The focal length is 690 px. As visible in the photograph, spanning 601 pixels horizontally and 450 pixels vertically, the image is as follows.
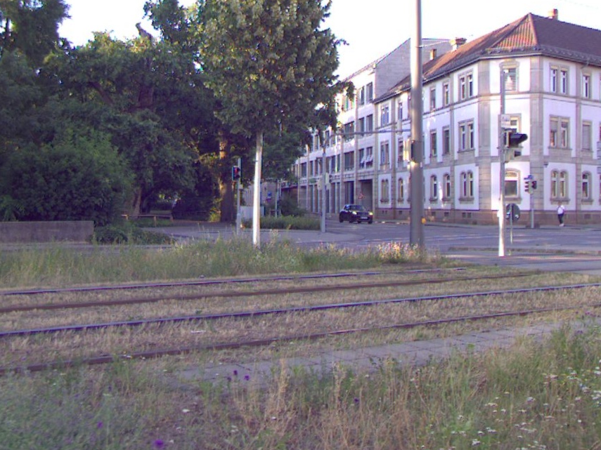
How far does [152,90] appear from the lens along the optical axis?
1933 inches

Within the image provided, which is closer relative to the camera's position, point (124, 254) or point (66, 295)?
point (66, 295)

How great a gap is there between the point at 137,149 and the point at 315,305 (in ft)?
130

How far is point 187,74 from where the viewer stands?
44.8m

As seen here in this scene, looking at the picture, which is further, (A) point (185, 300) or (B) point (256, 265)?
(B) point (256, 265)

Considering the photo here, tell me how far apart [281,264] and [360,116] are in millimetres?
67556

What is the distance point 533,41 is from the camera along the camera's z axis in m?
51.9

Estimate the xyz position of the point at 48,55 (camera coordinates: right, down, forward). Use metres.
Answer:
(-15.76, -10.18, 41.12)

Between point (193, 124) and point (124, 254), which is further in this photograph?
point (193, 124)

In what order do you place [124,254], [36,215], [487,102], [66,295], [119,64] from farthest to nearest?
[487,102] > [119,64] > [36,215] > [124,254] > [66,295]

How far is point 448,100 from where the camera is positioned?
57887 mm

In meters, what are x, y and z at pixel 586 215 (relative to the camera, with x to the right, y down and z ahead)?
(21.83, -0.84, 56.92)

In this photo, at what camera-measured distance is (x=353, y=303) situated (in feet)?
29.5

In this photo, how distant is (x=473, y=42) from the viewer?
6067 cm

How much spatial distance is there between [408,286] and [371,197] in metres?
66.1

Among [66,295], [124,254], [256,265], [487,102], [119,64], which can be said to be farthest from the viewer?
[487,102]

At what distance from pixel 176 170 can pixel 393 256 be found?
26954 millimetres

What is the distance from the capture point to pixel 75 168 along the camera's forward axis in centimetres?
2512

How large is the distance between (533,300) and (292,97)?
26.4 feet

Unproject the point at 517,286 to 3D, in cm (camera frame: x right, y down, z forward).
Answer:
(325, 88, 1114)

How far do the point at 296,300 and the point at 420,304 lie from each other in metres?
1.59

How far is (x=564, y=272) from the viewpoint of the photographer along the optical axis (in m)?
13.6

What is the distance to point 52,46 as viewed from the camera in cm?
4746
